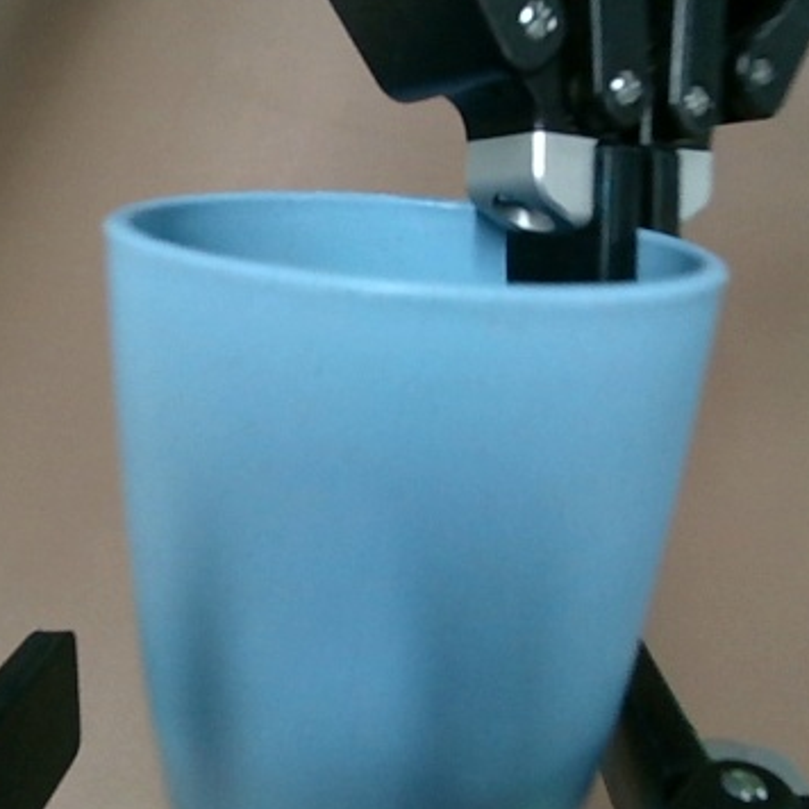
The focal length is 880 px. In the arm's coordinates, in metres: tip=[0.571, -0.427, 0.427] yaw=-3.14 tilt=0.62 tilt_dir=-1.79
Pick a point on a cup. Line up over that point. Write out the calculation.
Cup: at (389, 541)
Going straight down, the gripper lands at: (340, 654)
Offset right in the picture: about 0.000 m
Offset up in the picture: about 0.003 m
Picture right, in the arm's axes = (cos(yaw), sin(yaw)) = (cos(-3.14), sin(-3.14)) = (-1.000, -0.002)
Picture up, in the arm's axes = (-sin(yaw), cos(yaw)) = (0.002, -1.000)
Move = offset right * picture right + offset up * picture up = 0.000 * (-1.000, -0.002) + 0.003 * (0.002, -1.000) = (0.000, -0.003) m
Goal = tip + move = (0.571, -0.427) + (0.000, -0.003) = (0.571, -0.430) m
Distance to move = sqrt(0.000^2 + (-0.003)^2) = 0.003 m
Lined up before the move (within 0.02 m)? 0.003 < 0.02, so yes
